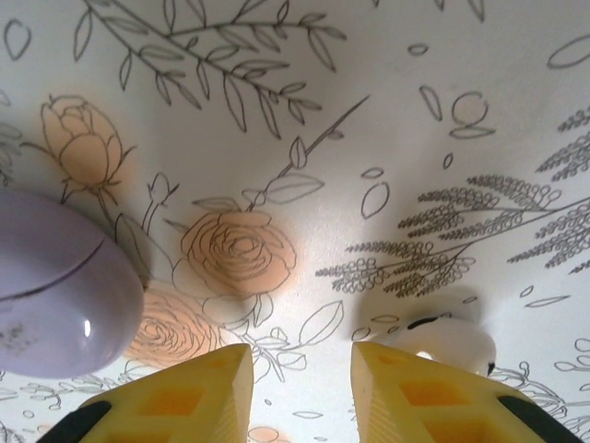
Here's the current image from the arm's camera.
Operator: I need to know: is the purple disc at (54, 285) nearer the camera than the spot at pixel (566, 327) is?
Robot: yes
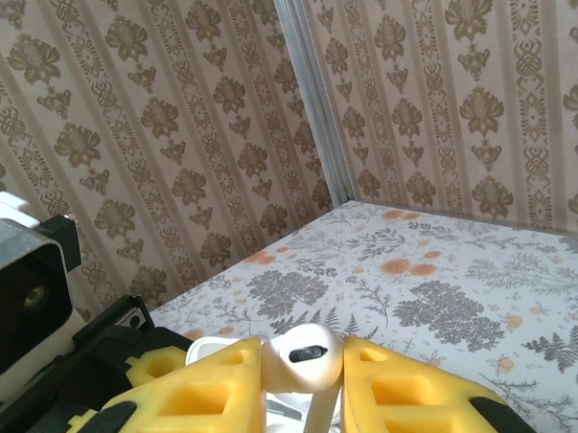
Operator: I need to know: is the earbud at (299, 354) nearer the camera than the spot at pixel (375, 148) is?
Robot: yes
